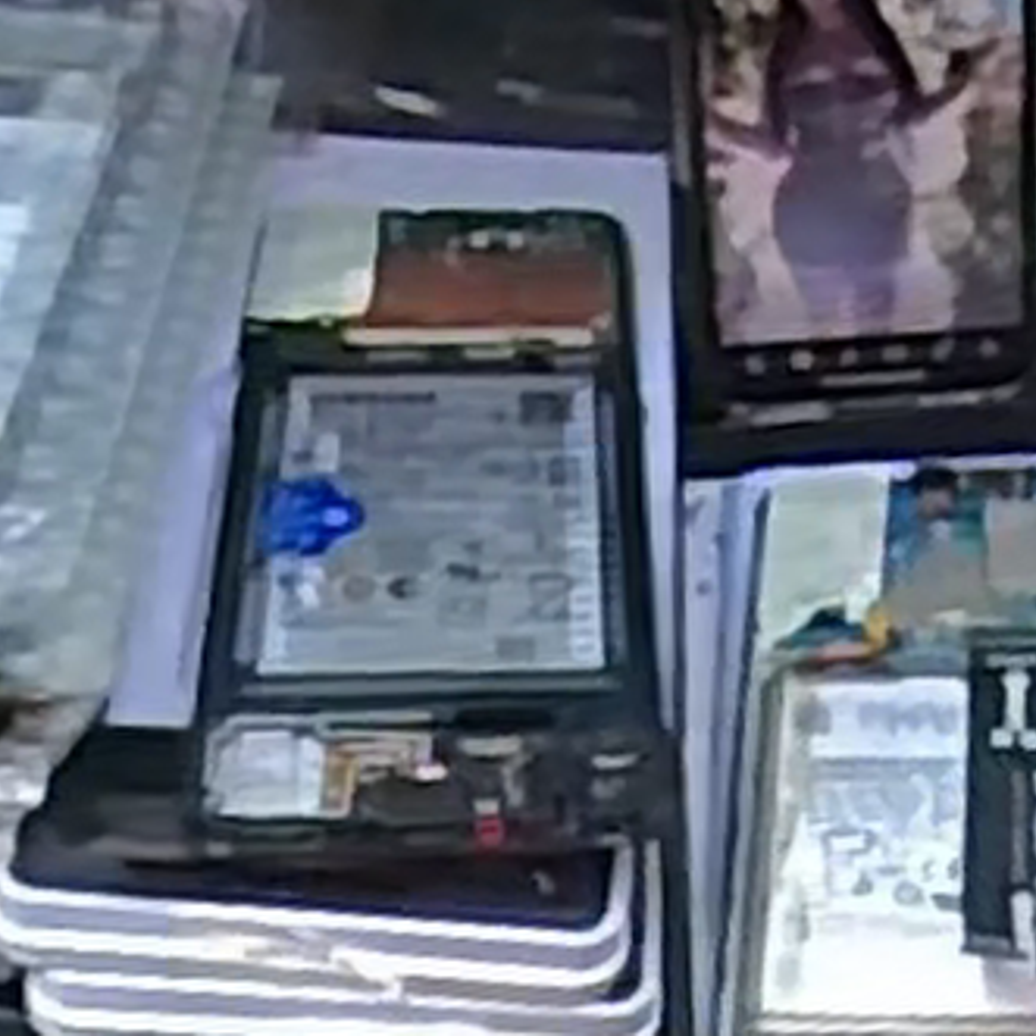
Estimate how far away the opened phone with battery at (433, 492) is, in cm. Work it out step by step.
Edge pixels: (433, 213), (433, 850)
Actual size ≈ 11.4 cm
Apparent size = 850 - 213 = 637 px
Focal length ≈ 2480 px
Distance = focal length · actual size / apparent size = 2480 · 11.4 / 637 = 44.4 cm
